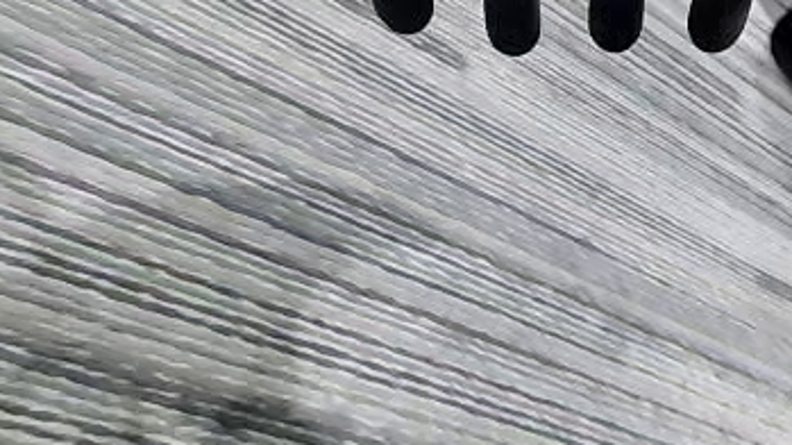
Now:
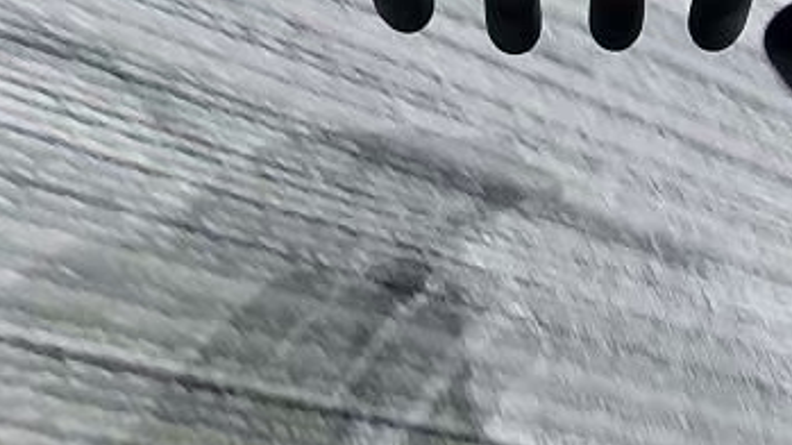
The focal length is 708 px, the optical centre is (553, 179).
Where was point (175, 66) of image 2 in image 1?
out of view
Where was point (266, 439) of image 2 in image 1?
out of view
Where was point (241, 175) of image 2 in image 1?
out of view
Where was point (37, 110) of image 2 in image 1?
out of view
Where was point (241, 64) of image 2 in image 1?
out of view
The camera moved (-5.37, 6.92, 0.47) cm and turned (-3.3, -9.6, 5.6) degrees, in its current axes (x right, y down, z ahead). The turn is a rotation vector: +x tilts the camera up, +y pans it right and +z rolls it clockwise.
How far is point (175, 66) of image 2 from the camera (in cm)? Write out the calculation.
Same point in image 1: out of view, so can't triangulate
Estimated depth ≈ 24.1 cm
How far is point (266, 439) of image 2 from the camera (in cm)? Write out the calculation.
Same point in image 1: out of view, so can't triangulate
Estimated depth ≈ 20.9 cm
